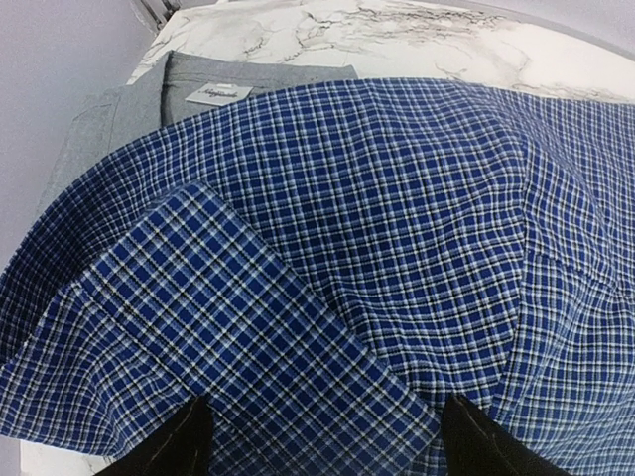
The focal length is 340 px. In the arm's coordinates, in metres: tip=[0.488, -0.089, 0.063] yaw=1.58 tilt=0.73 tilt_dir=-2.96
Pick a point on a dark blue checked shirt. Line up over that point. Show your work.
Dark blue checked shirt: pixel (327, 258)
Where the gripper would land: (326, 418)
Gap right in the picture ≈ -0.002 m
Gap up in the picture ≈ 0.057 m
Picture right, in the arm's axes = (cos(yaw), sin(yaw)) = (cos(1.58), sin(1.58)) = (-0.009, 1.000)
Picture up, in the arm's axes = (-sin(yaw), cos(yaw)) = (-1.000, -0.009)
Move = gap right × picture right + gap up × picture up = -0.002 × (-0.009, 1.000) + 0.057 × (-1.000, -0.009) = (-0.057, -0.003) m
New position = tip + move = (0.488, -0.089) + (-0.057, -0.003) = (0.431, -0.092) m
Length of the move = √((-0.057)² + (-0.003)²) = 0.057 m
Lined up to begin with (within 0.02 m)? 0.057 ≥ 0.02, so no
